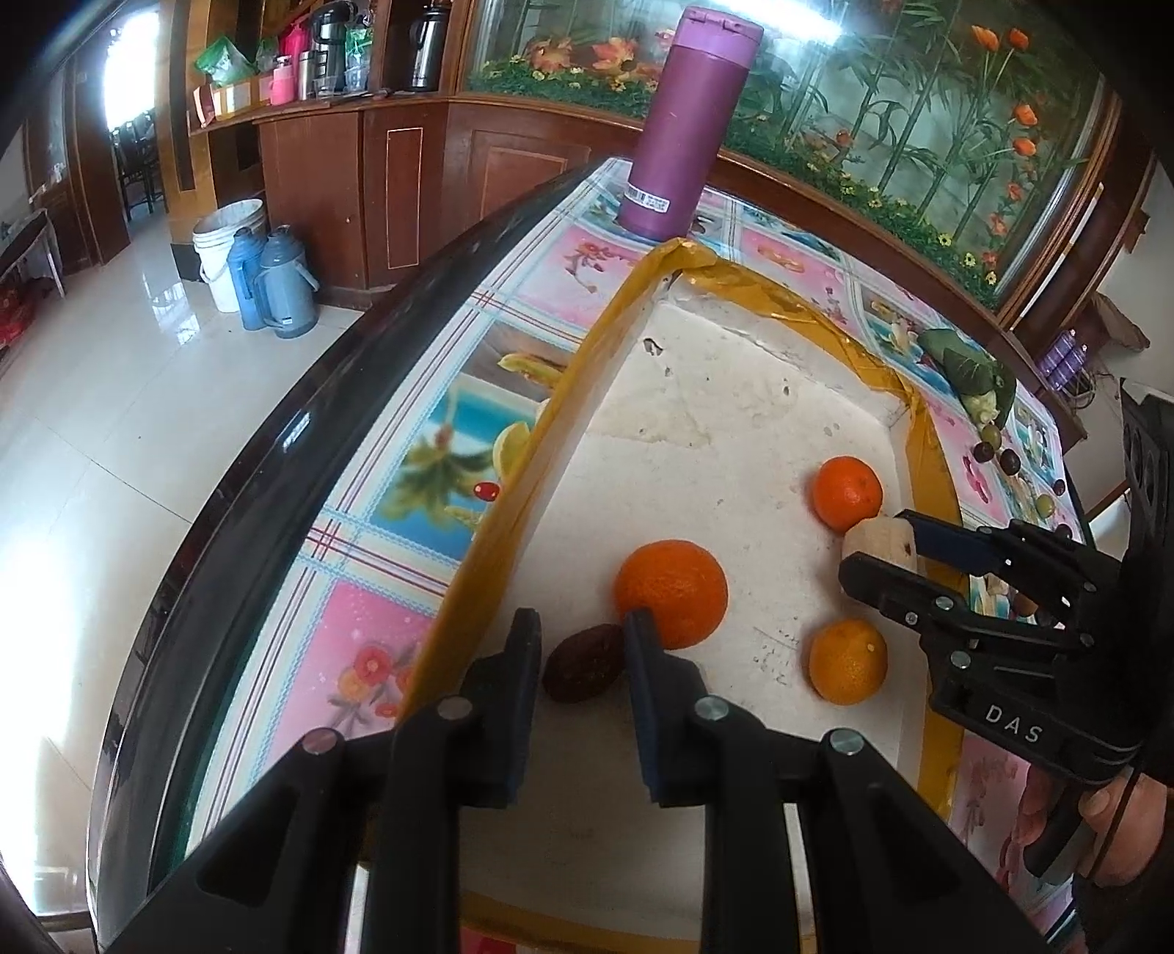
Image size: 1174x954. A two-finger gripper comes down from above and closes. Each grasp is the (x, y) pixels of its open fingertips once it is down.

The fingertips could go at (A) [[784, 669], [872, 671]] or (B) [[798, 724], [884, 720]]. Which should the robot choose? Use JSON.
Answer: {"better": "A", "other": "slips"}

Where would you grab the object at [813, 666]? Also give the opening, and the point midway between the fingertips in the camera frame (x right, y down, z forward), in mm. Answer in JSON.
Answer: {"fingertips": [[814, 605], [848, 732]], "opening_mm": 54, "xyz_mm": [98, 63, 147]}

